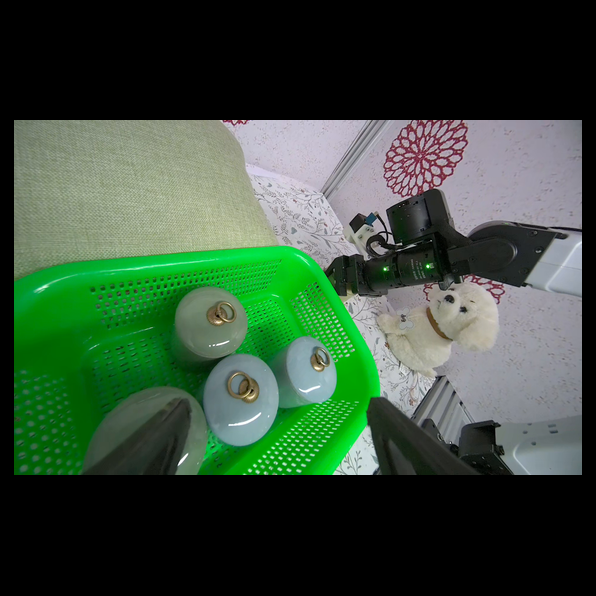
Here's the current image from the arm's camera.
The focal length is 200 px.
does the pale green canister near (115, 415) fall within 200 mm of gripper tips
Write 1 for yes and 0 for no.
1
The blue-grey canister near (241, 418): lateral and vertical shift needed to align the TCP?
39 mm left / 86 mm down
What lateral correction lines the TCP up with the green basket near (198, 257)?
101 mm left
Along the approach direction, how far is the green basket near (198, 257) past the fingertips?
167 mm
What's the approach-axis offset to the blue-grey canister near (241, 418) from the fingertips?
51 mm
